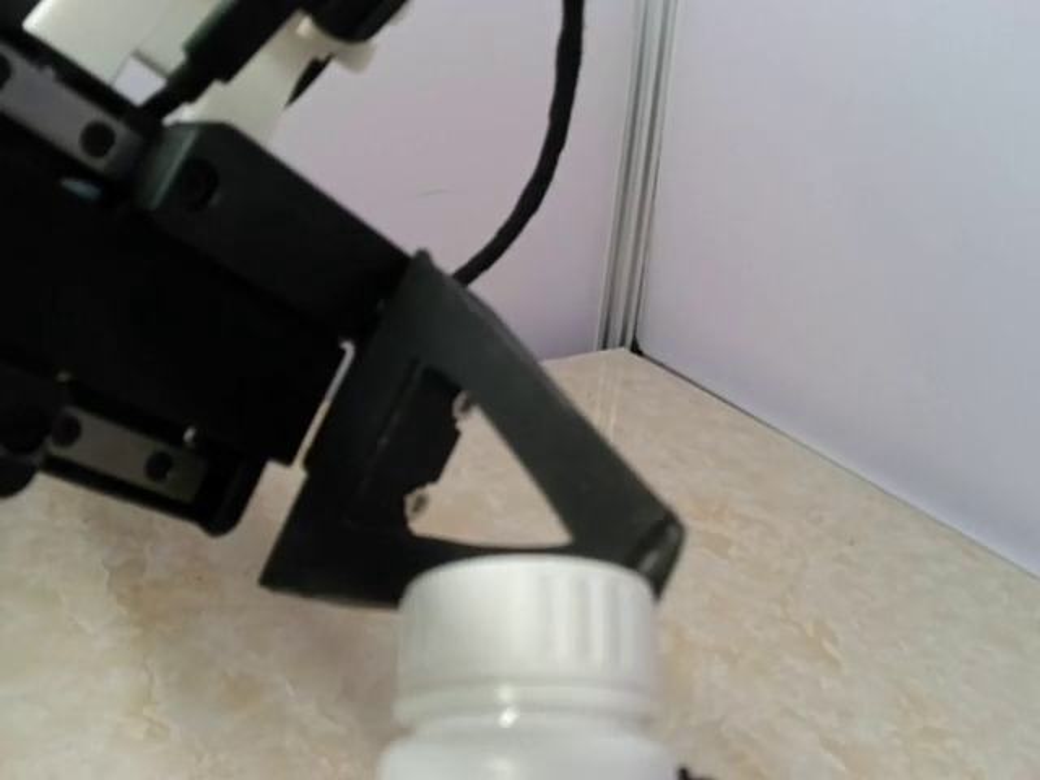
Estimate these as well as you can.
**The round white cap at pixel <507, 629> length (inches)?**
~1.1 inches.

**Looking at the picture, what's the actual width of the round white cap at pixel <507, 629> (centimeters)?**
~1.4 centimeters.

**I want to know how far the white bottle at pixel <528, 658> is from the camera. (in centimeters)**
~7.6 centimeters.

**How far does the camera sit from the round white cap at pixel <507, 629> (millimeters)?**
~78 millimeters.

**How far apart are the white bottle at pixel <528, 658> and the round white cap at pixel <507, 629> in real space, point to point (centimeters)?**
~0.4 centimeters.

